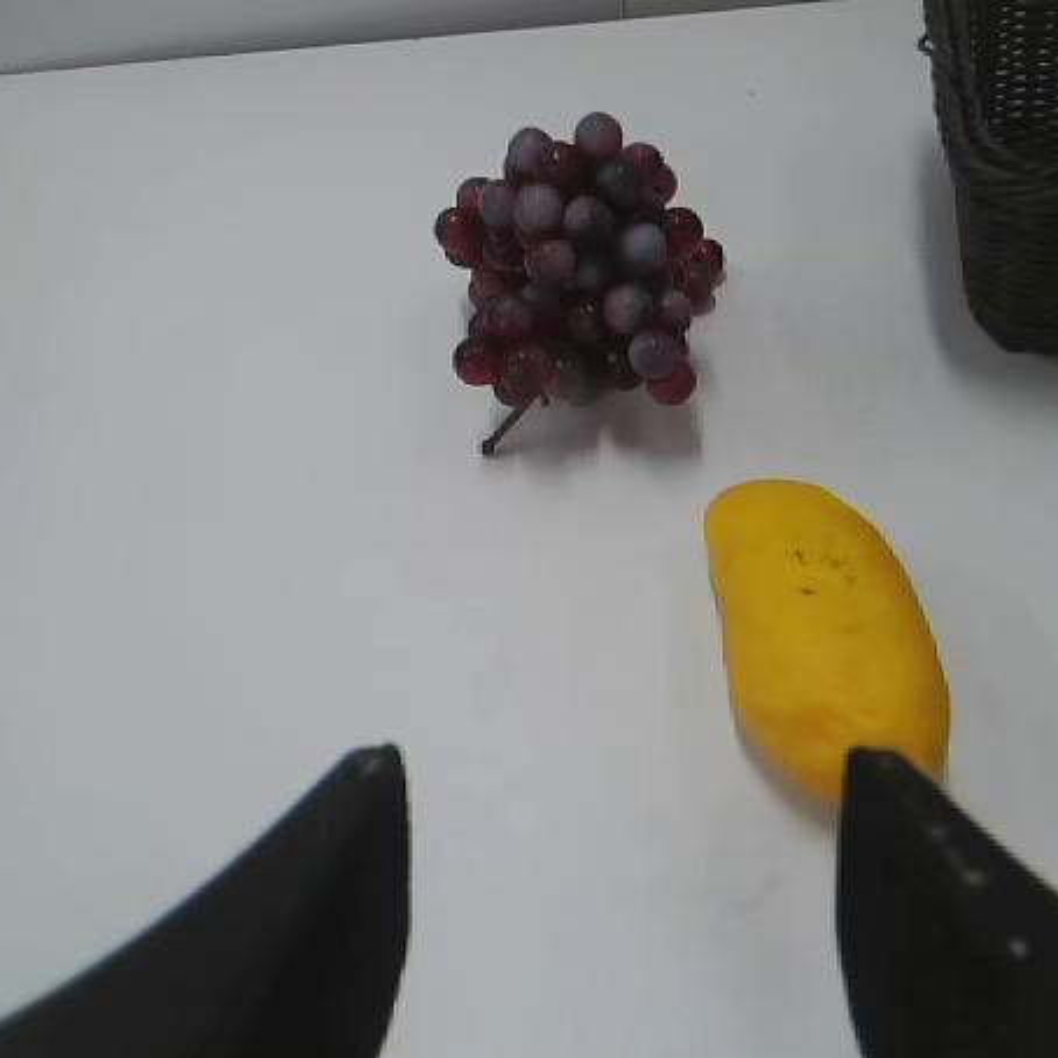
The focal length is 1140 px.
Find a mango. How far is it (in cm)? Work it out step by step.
Pixel: (823, 628)
Opposite edges: (725, 671), (926, 613)
Apparent size = √((926 − 725)² + (671 − 613)²) = 209 px
Physical size ≈ 6.1 cm
Distance = focal length × physical size ÷ apparent size = 1140 × 6.1 ÷ 209 = 33.3 cm
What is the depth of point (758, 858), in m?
0.330
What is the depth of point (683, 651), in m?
0.372
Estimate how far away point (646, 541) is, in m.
0.401
